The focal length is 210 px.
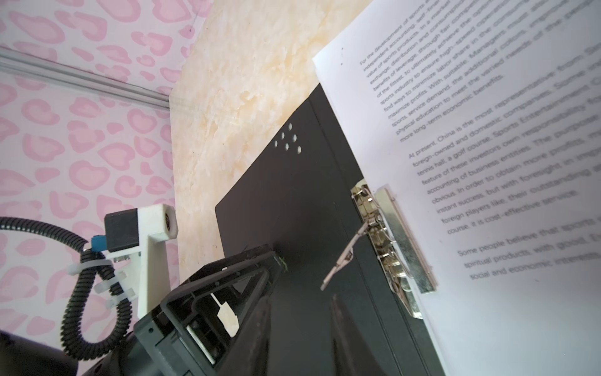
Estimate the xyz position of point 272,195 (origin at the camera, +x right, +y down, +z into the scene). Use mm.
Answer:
(-32, 8, 260)

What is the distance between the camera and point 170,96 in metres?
0.600

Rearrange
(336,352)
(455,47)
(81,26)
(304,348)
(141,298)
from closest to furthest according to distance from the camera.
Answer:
1. (336,352)
2. (455,47)
3. (141,298)
4. (304,348)
5. (81,26)

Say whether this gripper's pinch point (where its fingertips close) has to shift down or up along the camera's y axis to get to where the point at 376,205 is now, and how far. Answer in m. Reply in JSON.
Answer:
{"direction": "up", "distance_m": 0.038}

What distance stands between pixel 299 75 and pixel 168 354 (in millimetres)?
251

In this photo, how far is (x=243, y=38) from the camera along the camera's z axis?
1.039ft

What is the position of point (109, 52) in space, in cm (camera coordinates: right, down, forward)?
(-44.6, -30.1, 49.5)

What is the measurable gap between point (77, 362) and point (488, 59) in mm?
328

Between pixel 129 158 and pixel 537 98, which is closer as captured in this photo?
pixel 537 98

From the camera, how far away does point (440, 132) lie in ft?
0.441

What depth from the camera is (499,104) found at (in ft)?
0.378

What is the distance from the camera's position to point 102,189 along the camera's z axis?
0.531 metres

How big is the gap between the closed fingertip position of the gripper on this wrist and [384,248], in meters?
0.093

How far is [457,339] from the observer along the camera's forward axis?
12.8 centimetres

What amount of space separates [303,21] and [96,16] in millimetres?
480

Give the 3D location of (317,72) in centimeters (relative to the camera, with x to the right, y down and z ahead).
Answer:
(1.8, -10.8, 20.9)

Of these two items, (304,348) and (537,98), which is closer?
(537,98)

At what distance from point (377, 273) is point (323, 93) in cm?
15.9

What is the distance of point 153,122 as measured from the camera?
2.106 feet

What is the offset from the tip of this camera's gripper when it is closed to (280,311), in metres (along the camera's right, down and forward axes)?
(-0.020, 0.085, 0.153)

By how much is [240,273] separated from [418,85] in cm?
17.7

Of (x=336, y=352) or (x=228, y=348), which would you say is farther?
(x=228, y=348)

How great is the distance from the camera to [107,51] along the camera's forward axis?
49.5cm

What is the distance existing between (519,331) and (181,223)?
1.887 ft

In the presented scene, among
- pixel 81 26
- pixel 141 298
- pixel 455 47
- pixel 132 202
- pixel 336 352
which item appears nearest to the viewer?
pixel 336 352

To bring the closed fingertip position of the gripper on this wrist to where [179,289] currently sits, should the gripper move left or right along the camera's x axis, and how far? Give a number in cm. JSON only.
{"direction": "left", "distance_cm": 7.8}

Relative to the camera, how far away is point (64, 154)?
1.639 ft
